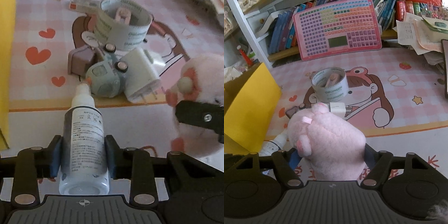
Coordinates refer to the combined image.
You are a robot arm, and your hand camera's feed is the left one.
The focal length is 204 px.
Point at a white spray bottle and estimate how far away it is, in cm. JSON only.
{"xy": [85, 142], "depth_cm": 12.8}
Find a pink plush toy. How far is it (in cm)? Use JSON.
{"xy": [213, 79], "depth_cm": 12.9}
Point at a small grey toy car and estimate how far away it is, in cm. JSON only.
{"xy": [106, 77], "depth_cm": 21.5}
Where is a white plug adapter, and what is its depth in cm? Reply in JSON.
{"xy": [142, 74], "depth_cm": 22.2}
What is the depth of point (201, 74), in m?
0.14
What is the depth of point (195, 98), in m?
0.14
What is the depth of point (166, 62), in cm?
30.2
